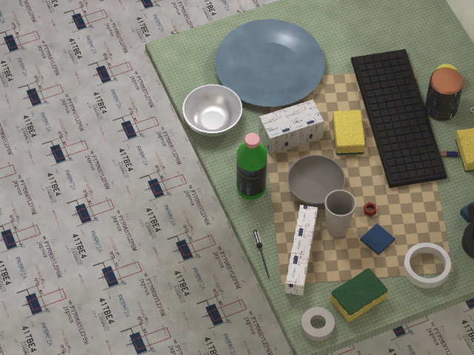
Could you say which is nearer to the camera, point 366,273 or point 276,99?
point 366,273

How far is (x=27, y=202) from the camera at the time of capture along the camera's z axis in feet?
12.99

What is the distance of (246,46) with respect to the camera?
10.976 feet

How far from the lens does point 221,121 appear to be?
3.23m

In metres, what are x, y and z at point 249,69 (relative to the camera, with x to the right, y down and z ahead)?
(0.028, -0.250, 3.313)

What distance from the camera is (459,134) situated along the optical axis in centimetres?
317.8

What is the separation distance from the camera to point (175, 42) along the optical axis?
3360 mm

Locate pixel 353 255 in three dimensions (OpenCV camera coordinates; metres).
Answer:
(0.248, 0.166, 3.052)

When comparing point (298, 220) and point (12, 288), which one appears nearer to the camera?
point (298, 220)

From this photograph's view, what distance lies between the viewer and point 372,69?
129.80 inches

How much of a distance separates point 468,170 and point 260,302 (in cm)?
84.8

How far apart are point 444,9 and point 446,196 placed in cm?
52.4

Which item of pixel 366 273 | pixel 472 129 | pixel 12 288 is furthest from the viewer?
pixel 12 288

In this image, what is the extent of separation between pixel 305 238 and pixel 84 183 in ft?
3.71

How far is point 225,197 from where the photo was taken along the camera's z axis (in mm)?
3131

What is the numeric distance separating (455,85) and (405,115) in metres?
0.14

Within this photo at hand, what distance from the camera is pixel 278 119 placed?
3.16m
